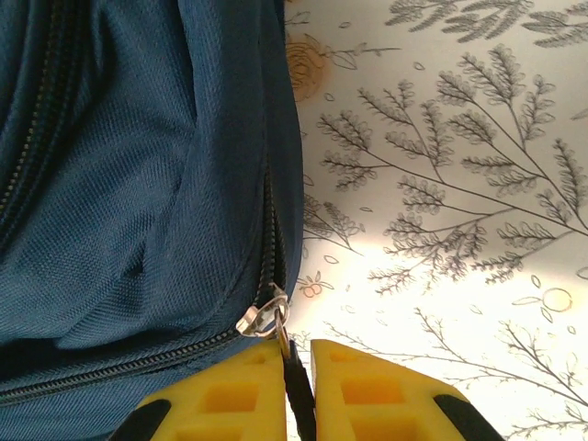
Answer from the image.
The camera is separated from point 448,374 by 0.146 metres.
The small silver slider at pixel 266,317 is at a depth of 0.094 metres.
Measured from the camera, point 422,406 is 0.060 metres away.
